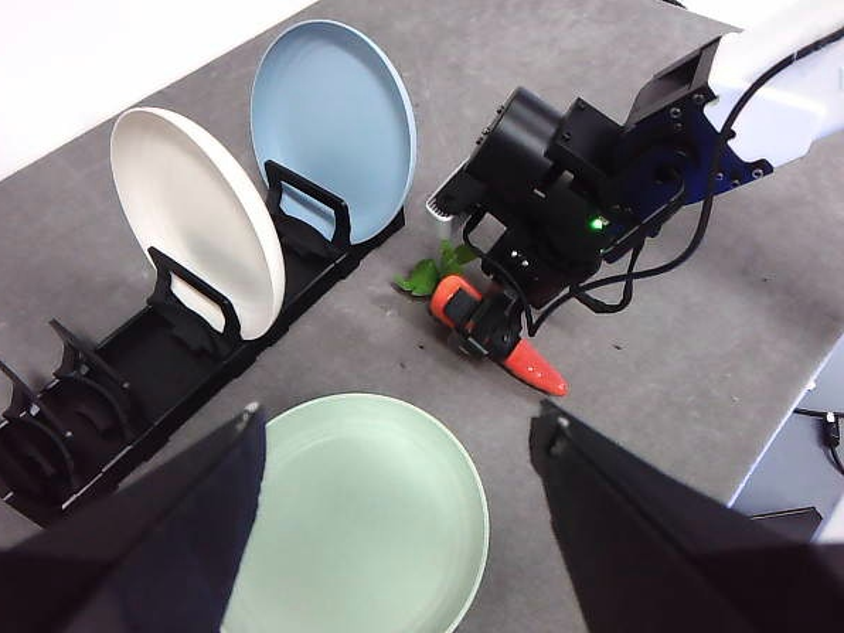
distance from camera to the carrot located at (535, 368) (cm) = 52.2
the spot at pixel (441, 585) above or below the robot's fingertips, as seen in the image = below
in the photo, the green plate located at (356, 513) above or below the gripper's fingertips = below
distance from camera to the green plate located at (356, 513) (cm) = 47.4
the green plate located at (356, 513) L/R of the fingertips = left
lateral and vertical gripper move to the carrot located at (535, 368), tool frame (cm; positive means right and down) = (10.9, 16.8)
